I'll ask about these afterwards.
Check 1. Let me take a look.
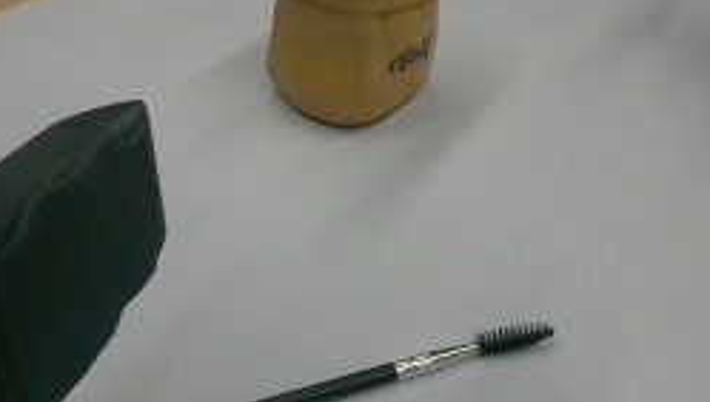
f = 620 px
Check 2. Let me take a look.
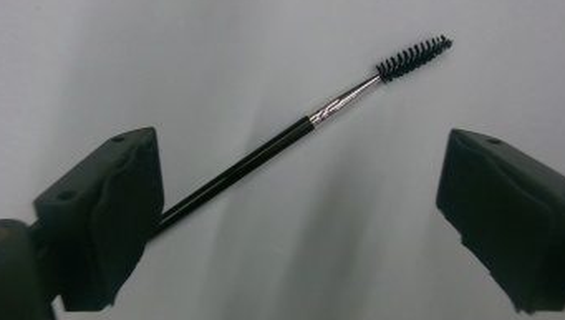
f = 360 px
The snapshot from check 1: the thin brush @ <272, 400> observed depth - 8 inches
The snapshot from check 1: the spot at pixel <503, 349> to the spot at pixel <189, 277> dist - 5 inches
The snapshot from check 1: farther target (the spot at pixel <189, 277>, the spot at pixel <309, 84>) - The spot at pixel <309, 84>
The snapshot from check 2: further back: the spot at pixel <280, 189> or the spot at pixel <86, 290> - The spot at pixel <280, 189>
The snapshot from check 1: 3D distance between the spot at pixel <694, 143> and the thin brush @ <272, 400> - 9 inches
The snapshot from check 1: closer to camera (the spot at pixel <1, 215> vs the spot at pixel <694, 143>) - The spot at pixel <1, 215>
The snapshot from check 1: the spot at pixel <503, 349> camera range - 8 inches
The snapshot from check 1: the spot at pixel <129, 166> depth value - 3 inches
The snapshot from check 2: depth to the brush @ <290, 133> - 5 inches
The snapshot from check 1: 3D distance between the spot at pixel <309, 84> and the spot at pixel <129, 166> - 8 inches
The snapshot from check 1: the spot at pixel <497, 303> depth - 9 inches
